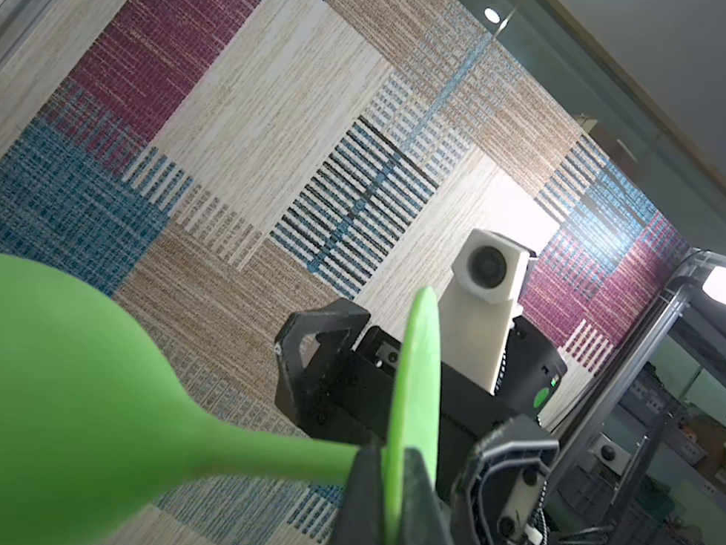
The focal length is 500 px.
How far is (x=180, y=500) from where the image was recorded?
826mm

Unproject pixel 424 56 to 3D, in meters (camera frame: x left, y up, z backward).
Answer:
(-0.092, 0.304, -0.704)

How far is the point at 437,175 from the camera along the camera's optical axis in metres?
0.751

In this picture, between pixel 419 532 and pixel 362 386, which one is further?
pixel 362 386

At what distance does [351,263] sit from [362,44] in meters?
0.306

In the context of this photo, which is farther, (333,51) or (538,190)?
(538,190)

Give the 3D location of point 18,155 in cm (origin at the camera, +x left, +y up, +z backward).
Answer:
(46.2, 15.2, -68.6)

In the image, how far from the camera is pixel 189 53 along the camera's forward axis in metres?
0.676

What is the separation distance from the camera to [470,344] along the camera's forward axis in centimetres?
28.9

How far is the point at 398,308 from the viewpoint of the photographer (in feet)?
2.611

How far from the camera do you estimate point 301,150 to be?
2.365 feet

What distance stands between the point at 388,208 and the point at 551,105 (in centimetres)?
30.1

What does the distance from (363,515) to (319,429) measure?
20.9cm

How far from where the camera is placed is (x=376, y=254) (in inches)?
30.32

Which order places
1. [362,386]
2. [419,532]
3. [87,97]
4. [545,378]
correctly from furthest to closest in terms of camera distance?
[87,97], [545,378], [362,386], [419,532]

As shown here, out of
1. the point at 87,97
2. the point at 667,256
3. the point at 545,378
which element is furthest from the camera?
the point at 667,256

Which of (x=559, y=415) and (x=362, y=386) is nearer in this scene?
(x=362, y=386)

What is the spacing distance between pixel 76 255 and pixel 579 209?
30.05 inches

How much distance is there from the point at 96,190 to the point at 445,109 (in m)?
0.508

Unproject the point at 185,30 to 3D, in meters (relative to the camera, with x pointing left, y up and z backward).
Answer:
(0.246, 0.317, -0.669)

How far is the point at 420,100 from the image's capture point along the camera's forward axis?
720 mm

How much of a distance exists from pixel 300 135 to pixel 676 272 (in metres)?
0.684

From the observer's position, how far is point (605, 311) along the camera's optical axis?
0.859 metres
